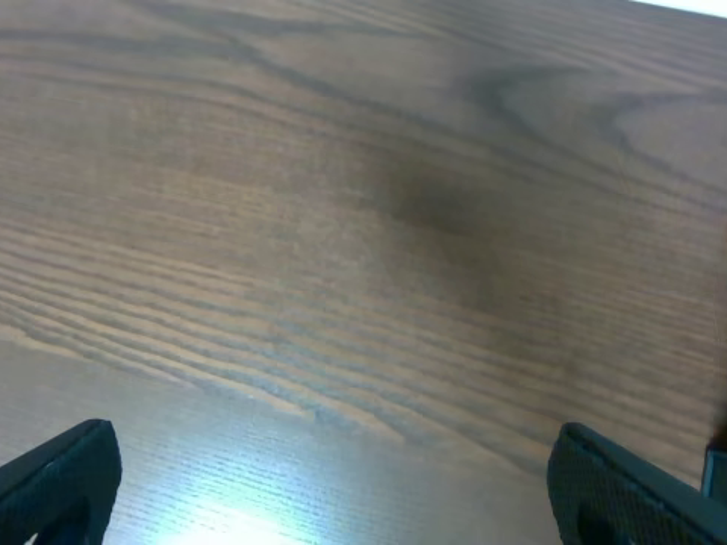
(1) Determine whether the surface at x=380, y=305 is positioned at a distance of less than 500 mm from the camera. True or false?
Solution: True.
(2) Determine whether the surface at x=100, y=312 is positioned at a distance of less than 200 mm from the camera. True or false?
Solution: False.
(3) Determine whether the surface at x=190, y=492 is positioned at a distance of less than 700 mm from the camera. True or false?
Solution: True.
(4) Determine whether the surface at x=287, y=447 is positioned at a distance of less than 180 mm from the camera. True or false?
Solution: False.
